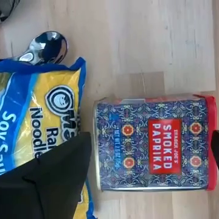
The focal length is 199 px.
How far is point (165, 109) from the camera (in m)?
0.124
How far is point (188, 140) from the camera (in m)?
0.124
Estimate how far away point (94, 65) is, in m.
0.169
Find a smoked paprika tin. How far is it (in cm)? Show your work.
Pixel: (152, 144)
Opposite edges: (154, 98), (156, 190)
Size in the image = sqrt((156 - 154)^2 + (190 - 98)^2) = 92 px
Physical size ≈ 5.8 cm
Distance = focal length * physical size / size in the image = 199 * 5.8 / 92 = 12.5 cm
